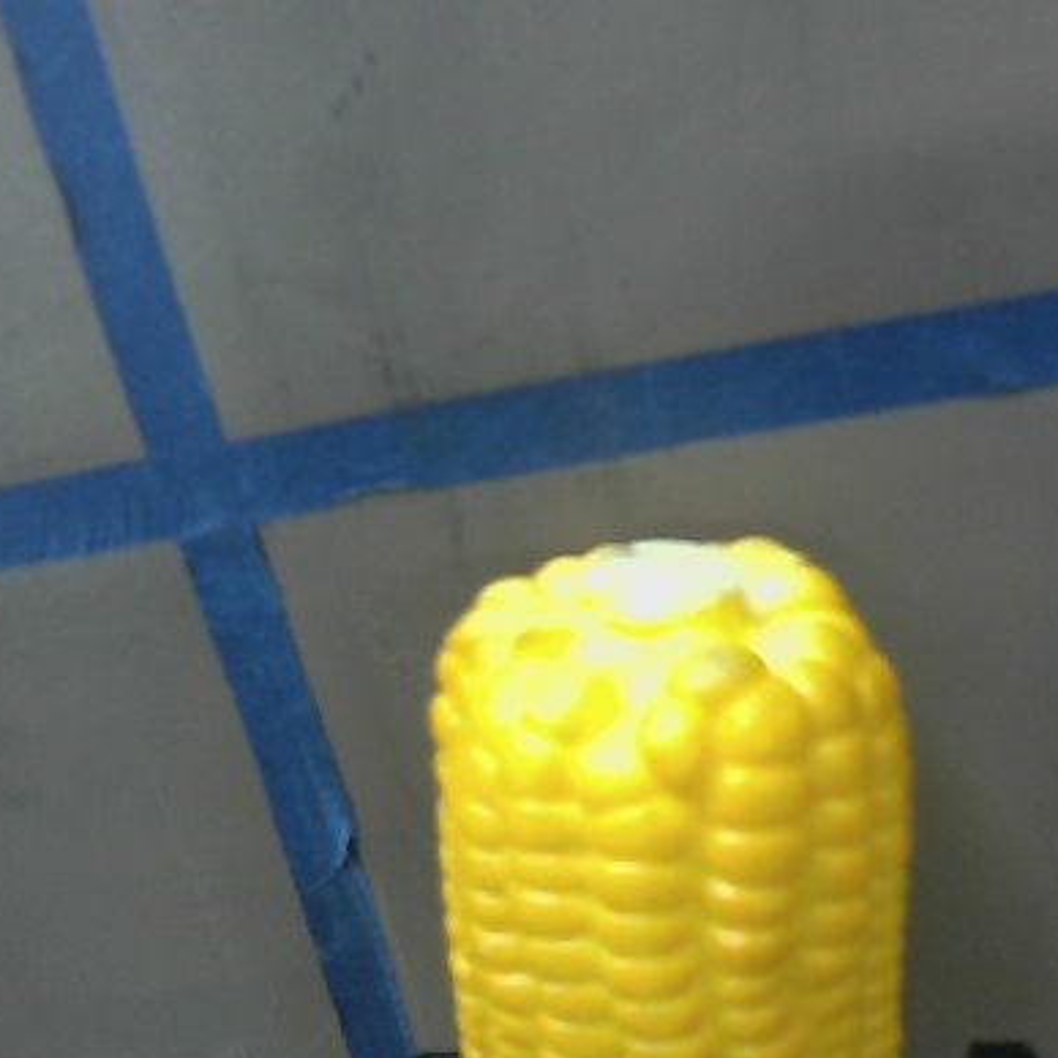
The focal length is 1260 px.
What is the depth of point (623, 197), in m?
0.14
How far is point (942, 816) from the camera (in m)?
0.16
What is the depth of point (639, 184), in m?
0.13
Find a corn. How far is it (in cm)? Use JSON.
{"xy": [672, 723], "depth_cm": 10.9}
